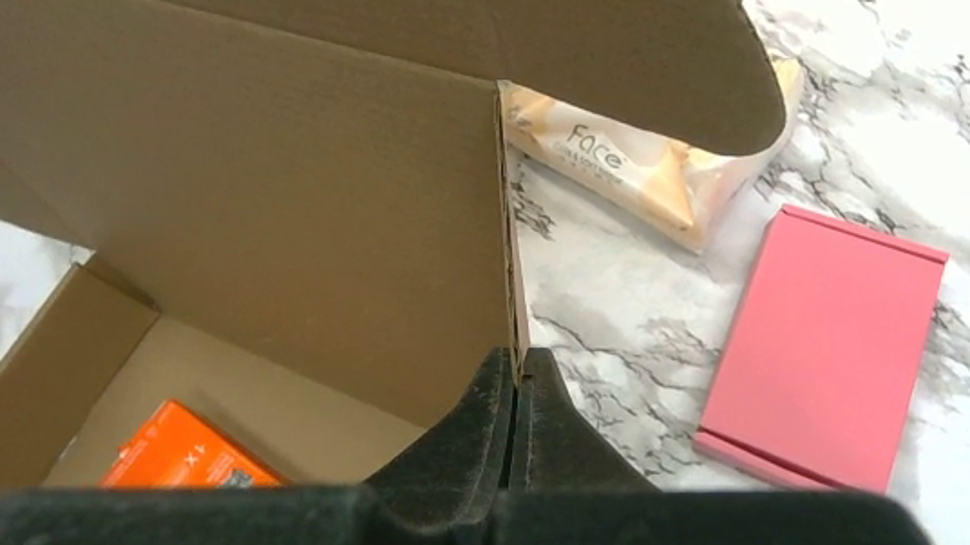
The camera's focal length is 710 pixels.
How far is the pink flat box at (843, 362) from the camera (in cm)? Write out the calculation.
True size ≈ 8.2 cm
Endpoints: (731, 327), (914, 385)
Apparent size = √((914 - 731)² + (385 - 327)²) = 192 px
Depth = focal length × true size / apparent size = 710 × 8.2 / 192 = 30.3 cm
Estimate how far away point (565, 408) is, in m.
0.107
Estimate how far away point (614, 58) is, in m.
0.118
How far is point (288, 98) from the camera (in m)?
0.163
